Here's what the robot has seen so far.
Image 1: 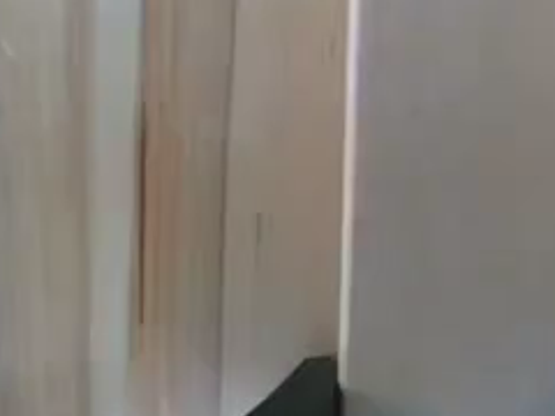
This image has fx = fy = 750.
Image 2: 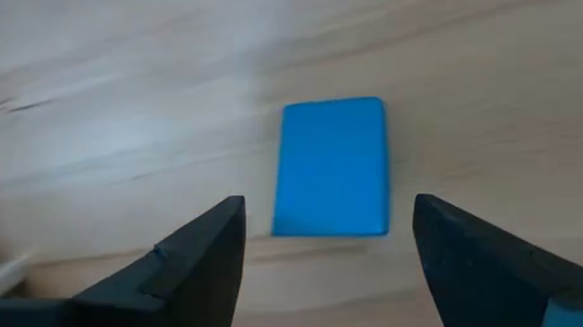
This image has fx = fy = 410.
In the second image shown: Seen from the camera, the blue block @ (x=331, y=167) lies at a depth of 11.1 centimetres.
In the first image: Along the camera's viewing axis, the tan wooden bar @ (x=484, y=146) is 8.4 centimetres out.
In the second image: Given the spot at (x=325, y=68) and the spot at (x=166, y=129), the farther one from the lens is the spot at (x=166, y=129).
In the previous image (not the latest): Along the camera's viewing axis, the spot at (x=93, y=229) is 10.7 centimetres out.
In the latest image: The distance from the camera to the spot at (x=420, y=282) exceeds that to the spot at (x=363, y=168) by 2.7 centimetres.
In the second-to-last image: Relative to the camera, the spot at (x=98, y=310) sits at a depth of 11.0 centimetres.
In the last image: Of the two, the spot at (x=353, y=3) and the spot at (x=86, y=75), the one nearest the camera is the spot at (x=353, y=3).
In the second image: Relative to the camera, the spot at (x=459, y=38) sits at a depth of 10.7 centimetres.
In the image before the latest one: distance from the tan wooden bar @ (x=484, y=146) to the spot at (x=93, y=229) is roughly 5.5 centimetres
